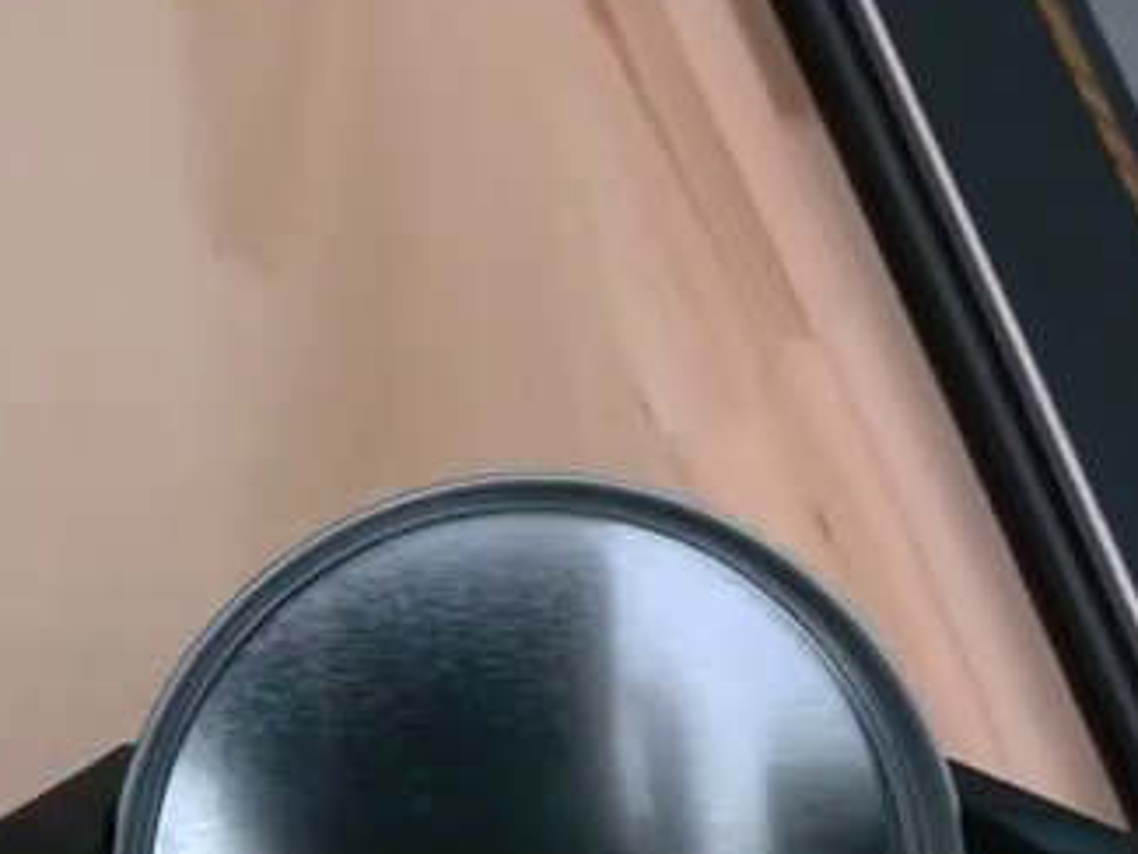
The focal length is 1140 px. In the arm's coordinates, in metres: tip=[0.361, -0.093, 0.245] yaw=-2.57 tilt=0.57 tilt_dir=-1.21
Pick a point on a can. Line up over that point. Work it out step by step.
Can: at (537, 845)
Going straight down, the gripper lands at: (531, 783)
Gap right in the picture ≈ -0.003 m
Gap up in the picture ≈ -0.005 m
Picture right, in the arm's axes = (cos(yaw), sin(yaw)) = (cos(-2.57), sin(-2.57)) = (-0.841, -0.541)
Picture up, in the arm's axes = (-sin(yaw), cos(yaw)) = (0.541, -0.841)
Move = gap right × picture right + gap up × picture up = -0.003 × (-0.841, -0.541) + (-0.005) × (0.541, -0.841) = (0.000, 0.006) m
Goal = tip + move = (0.361, -0.093) + (0.000, 0.006) = (0.361, -0.087) m
Distance to move = √(0.000² + 0.006²) = 0.006 m
Lined up to begin with (within 0.02 m)? 0.006 < 0.02, so yes
